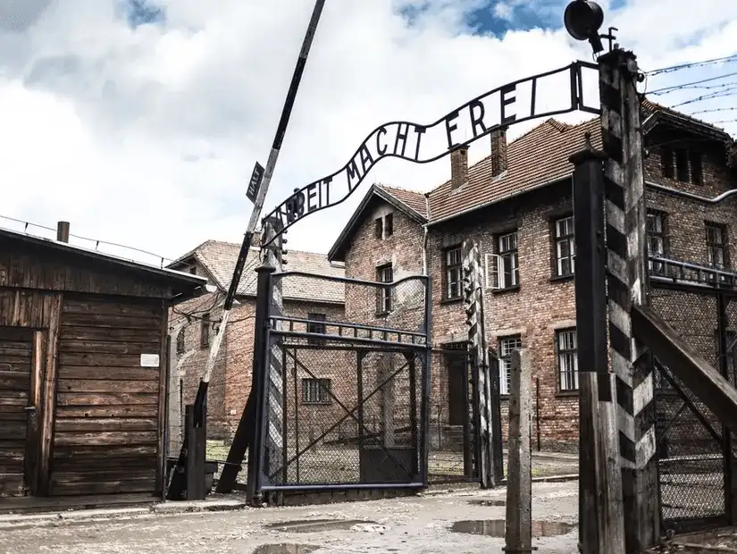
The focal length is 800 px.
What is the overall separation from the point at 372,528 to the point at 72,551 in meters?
2.97

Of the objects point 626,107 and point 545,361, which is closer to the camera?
point 626,107

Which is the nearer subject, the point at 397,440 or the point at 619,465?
the point at 619,465

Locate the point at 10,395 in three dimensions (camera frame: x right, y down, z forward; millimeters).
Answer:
(-4672, 1544, 10438)

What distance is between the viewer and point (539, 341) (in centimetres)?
2227

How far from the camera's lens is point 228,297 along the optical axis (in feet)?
39.5

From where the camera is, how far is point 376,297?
2917 cm

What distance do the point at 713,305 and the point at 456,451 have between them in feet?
22.3

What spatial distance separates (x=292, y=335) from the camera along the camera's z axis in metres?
10.4

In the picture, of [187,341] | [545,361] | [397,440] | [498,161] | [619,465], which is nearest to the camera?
[619,465]

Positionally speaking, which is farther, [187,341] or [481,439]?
[187,341]

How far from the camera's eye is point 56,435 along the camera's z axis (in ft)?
34.8

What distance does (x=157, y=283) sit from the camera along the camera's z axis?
1123 centimetres

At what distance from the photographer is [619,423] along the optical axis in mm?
6430

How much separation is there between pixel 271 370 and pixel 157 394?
1.91 metres

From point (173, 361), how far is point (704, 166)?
1659 cm

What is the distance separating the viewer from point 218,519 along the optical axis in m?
9.33

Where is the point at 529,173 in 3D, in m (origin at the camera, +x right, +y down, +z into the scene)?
(4.82, -3.09, 23.97)

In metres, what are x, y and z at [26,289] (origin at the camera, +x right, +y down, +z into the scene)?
(-4.52, 0.16, 10.56)

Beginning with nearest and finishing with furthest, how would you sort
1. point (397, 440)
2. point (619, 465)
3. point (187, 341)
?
point (619, 465) → point (397, 440) → point (187, 341)

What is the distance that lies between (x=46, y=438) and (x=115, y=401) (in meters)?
0.99

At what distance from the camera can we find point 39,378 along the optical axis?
10578 millimetres

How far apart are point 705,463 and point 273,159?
716 centimetres
